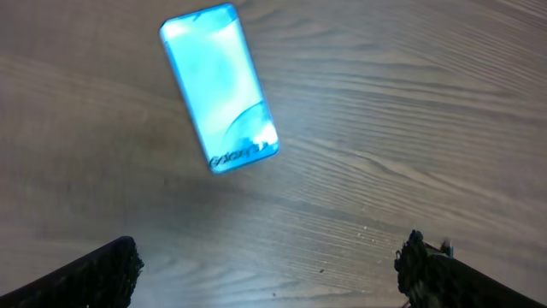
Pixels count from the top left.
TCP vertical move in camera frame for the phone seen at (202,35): up
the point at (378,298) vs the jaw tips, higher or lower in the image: lower
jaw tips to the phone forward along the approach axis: 21.9 centimeters
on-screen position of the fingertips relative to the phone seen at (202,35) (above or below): below
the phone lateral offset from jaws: 7.0 centimeters left
